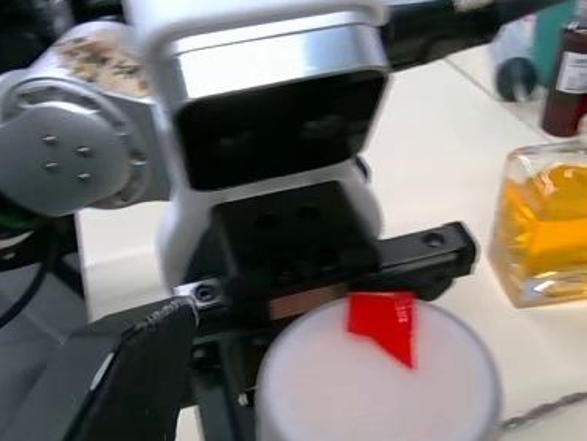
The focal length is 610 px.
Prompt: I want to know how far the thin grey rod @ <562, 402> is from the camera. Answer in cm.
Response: 31.2 cm

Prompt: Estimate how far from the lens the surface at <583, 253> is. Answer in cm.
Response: 35.7 cm

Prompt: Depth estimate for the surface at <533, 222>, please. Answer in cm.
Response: 34.7 cm

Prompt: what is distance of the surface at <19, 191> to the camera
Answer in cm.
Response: 23.3 cm

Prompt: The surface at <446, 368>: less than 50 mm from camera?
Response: nope

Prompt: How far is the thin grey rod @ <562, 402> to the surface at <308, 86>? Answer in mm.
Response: 277 mm

